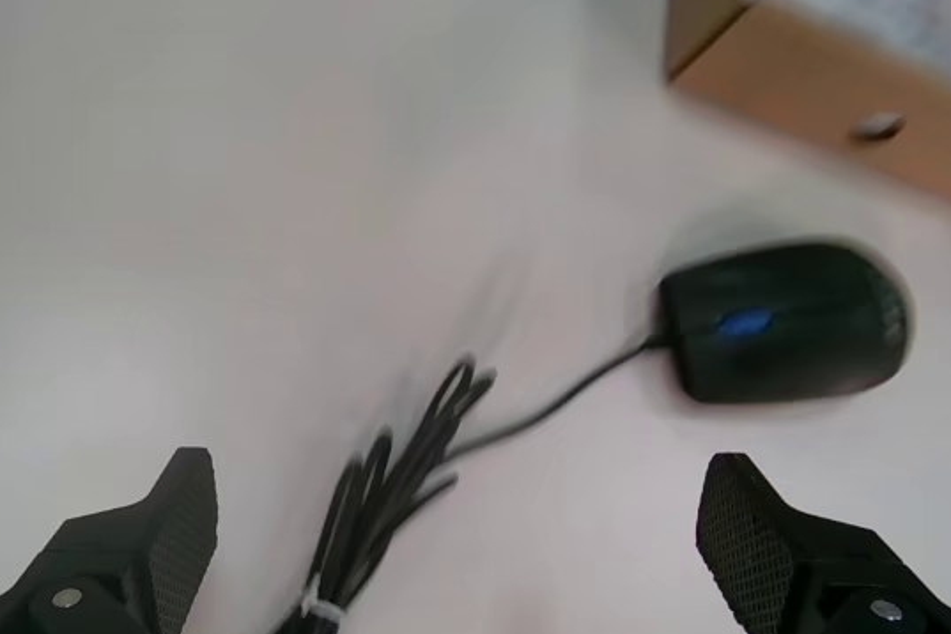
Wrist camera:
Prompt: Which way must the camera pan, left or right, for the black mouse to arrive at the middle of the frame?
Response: right

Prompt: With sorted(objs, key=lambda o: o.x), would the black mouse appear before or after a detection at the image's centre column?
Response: after

